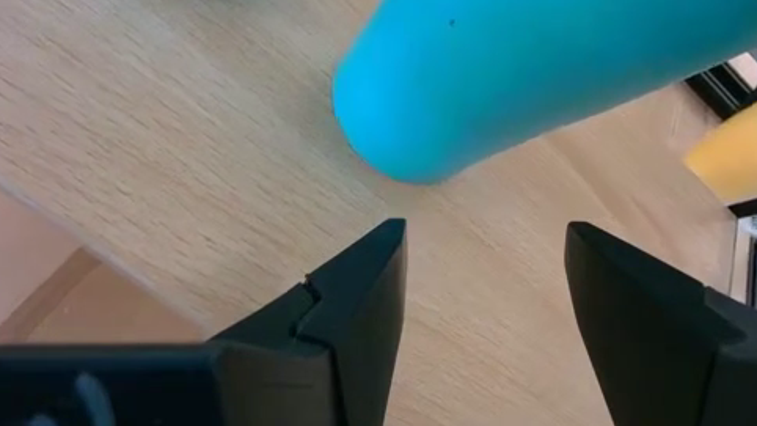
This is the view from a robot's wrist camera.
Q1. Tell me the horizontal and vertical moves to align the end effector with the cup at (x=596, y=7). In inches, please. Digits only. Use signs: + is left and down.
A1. (-0.7, -1.9)

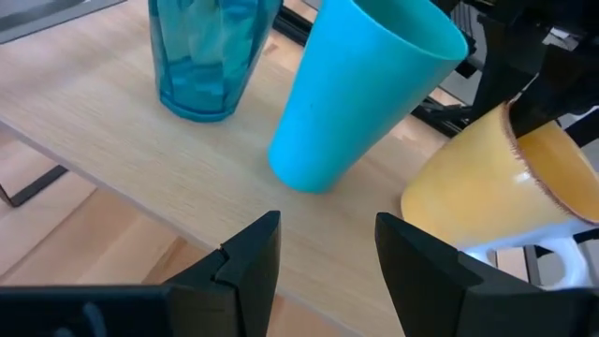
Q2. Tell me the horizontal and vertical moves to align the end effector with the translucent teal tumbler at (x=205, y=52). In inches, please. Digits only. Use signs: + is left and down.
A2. (2.7, -2.4)

